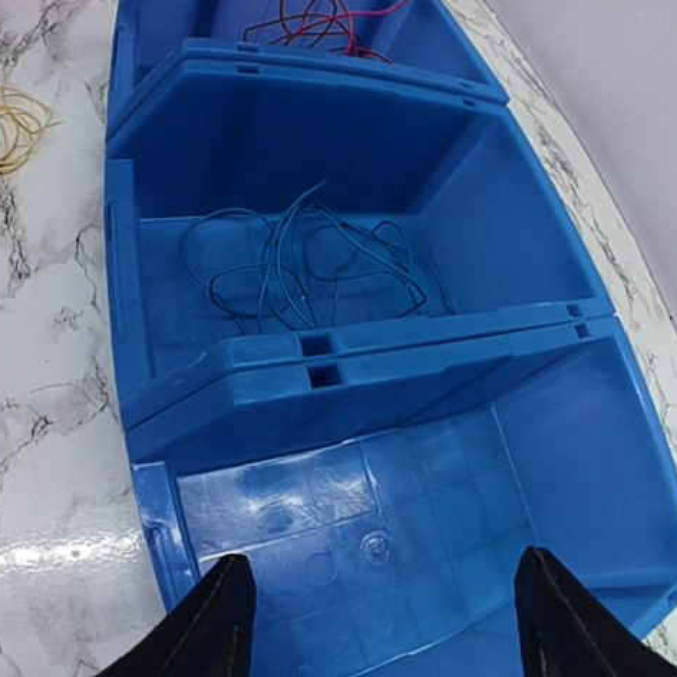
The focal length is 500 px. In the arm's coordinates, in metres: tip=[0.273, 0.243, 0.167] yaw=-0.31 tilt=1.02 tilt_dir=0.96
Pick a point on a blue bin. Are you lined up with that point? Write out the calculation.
Blue bin: at (383, 484)
Where the gripper would land if lowered straight down: (247, 572)
Gap right in the picture ≈ 0.072 m
Gap up in the picture ≈ 0.053 m
Picture right, in the arm's axes = (cos(yaw), sin(yaw)) = (cos(-0.31), sin(-0.31)) = (0.952, -0.305)
Picture up, in the arm's axes = (-sin(yaw), cos(yaw)) = (0.305, 0.952)
Move = gap right × picture right + gap up × picture up = 0.072 × (0.952, -0.305) + 0.053 × (0.305, 0.952) = (0.085, 0.028) m
Target = tip + move = (0.273, 0.243) + (0.085, 0.028) = (0.358, 0.271) m
Distance to move = √(0.085² + 0.028²) = 0.089 m
Lined up (within 0.02 m)? 0.089 ≥ 0.02, so no
